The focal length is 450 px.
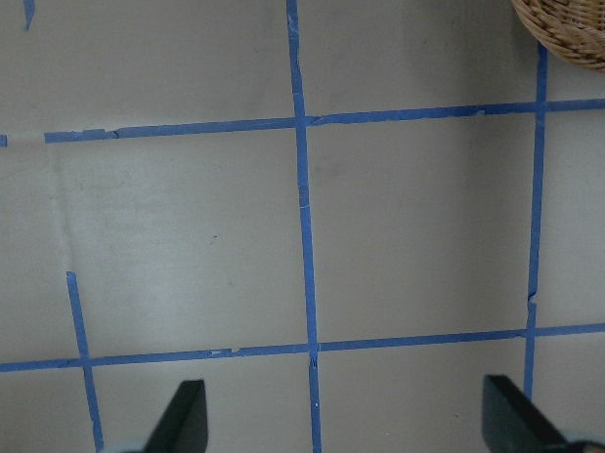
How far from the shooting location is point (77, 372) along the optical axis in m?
0.493

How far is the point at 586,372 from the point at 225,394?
40.0 centimetres

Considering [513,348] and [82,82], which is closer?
[82,82]

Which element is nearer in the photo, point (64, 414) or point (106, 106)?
point (106, 106)

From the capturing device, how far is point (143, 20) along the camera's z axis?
41.9 cm

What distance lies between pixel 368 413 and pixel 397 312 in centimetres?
12.2

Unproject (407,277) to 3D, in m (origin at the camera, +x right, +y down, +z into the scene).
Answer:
(0.109, 0.054, 0.473)

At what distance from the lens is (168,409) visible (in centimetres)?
12.6

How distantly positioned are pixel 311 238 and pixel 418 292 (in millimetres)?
127

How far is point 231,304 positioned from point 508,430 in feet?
1.237

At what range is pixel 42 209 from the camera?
455 millimetres

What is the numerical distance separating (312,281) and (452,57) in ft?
0.848

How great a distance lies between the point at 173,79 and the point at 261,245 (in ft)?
0.593

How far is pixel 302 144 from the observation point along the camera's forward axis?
1.456ft

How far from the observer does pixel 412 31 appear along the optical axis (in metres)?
0.423

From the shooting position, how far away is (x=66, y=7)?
1.368 ft

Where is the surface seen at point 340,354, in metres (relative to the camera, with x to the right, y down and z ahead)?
(0.041, 0.139, 0.491)

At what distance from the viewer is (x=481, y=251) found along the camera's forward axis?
0.468 m

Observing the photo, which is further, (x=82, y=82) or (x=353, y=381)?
(x=353, y=381)

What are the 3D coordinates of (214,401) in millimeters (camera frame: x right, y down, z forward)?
(-97, 193, 501)

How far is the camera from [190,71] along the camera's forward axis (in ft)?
1.408
